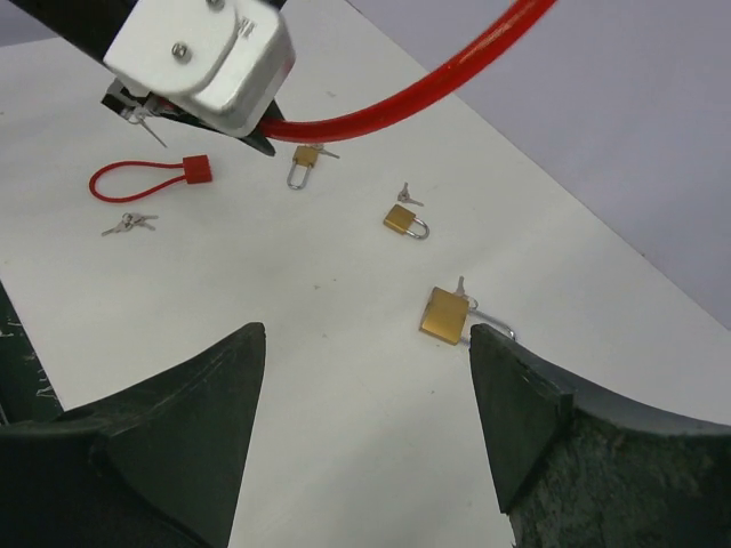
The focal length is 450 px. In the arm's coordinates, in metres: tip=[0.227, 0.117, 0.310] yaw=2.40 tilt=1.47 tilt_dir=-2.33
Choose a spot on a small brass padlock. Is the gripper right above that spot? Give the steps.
Small brass padlock: pixel (400, 219)
Where the gripper would land: (308, 486)
Gap right in the picture ≈ 0.093 m
Gap up in the picture ≈ 0.318 m
Picture right, in the arm's axes = (cos(yaw), sin(yaw)) = (cos(2.40), sin(2.40)) = (-0.737, 0.675)
Picture up, in the arm's axes = (-sin(yaw), cos(yaw)) = (-0.675, -0.737)
Move = gap right · picture right + gap up · picture up = 0.093 · (-0.737, 0.675) + 0.318 · (-0.675, -0.737) = (-0.283, -0.172) m
New position = tip + move = (0.227, 0.117) + (-0.283, -0.172) = (-0.056, -0.055) m
Distance to move = √((-0.283)² + (-0.172)²) = 0.331 m
Lined up (within 0.02 m)? 0.331 ≥ 0.02, so no
